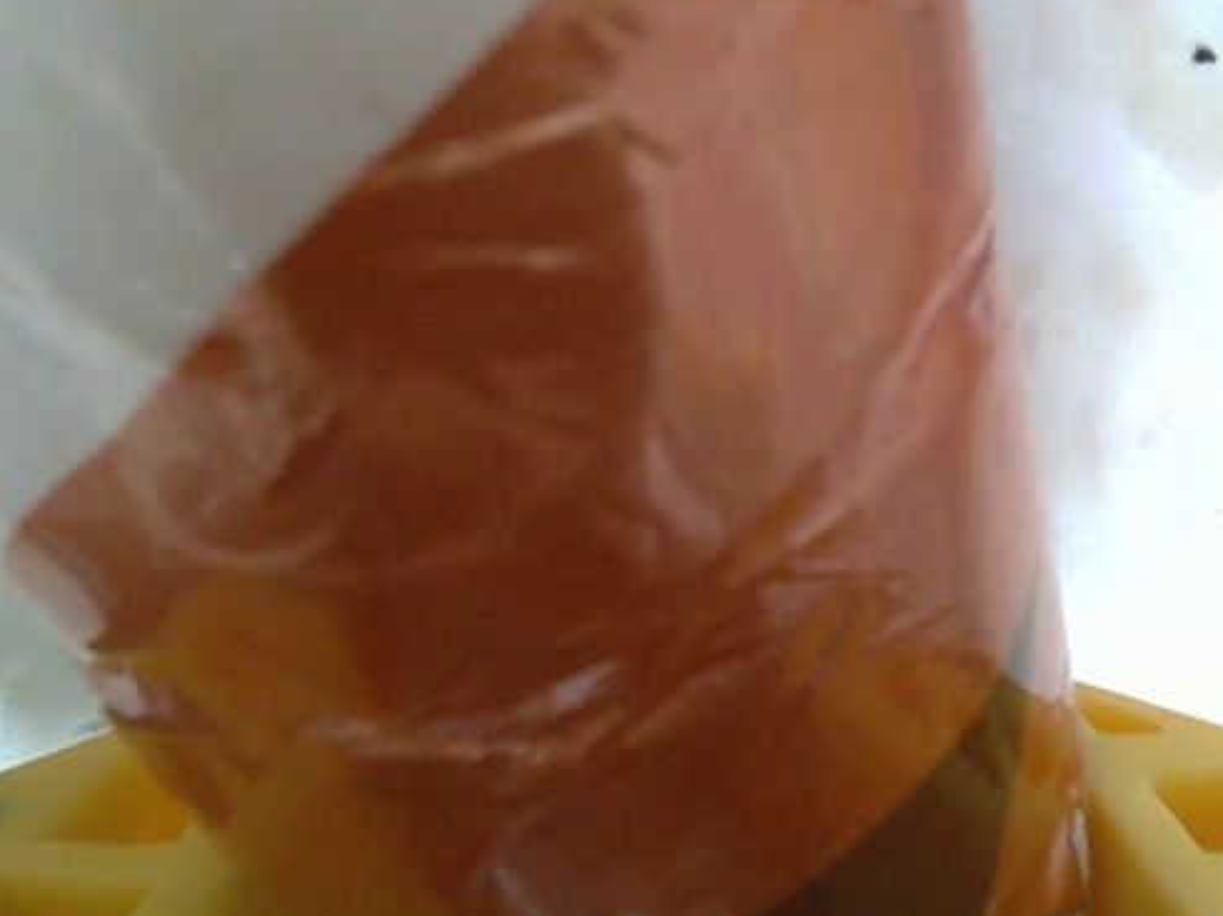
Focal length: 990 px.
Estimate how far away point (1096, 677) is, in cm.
12.6
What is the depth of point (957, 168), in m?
0.102
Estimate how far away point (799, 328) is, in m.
0.096
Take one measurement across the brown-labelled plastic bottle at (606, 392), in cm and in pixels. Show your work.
Actual size ≈ 9.4 cm
Opposite edges: (78, 469), (1005, 335)
Apparent size = √((1005 − 78)² + (469 − 335)²) = 937 px
